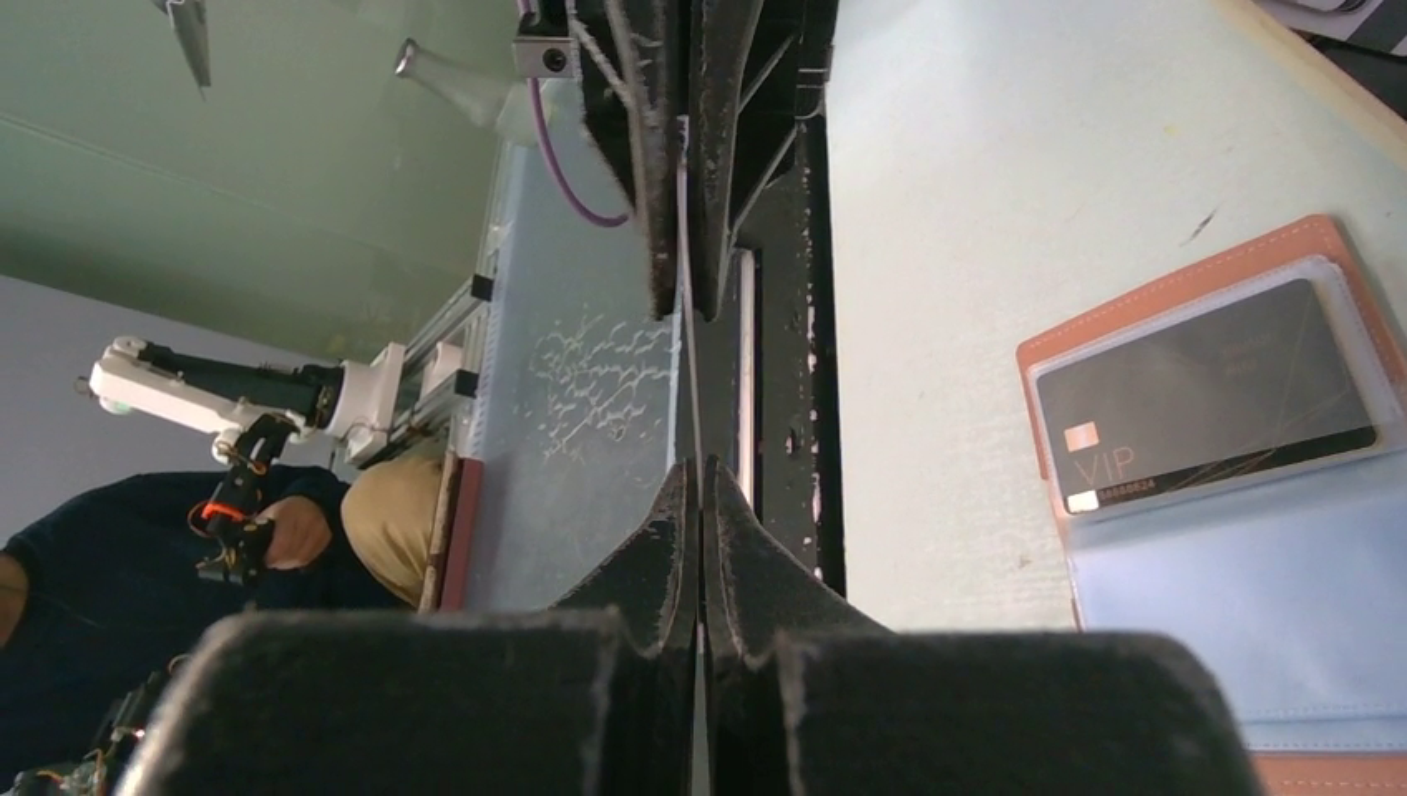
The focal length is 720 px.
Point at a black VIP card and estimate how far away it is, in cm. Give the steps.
Pixel: (1213, 402)
Edge pixels: (1182, 321), (1222, 479)
Size in the image = sqrt((1222 - 1182)^2 + (479 - 321)^2) = 163 px
True size: about 5.3 cm
Depth = focal length * true size / size in the image = 720 * 5.3 / 163 = 23.4 cm
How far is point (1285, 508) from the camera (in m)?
0.199
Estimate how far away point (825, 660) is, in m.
0.032
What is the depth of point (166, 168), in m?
1.457
